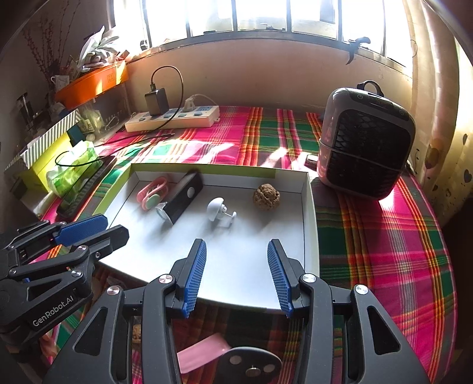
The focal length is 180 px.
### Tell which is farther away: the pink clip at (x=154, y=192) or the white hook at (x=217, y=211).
The pink clip.

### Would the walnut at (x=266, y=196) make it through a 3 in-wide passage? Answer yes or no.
Yes.

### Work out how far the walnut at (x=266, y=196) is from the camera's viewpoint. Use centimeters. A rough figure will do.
About 19 cm.

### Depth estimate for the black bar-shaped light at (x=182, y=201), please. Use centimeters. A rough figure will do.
About 20 cm.

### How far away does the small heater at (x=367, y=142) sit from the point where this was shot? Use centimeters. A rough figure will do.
About 15 cm.

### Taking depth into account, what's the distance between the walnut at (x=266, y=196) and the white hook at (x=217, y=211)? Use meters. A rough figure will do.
About 0.05 m.

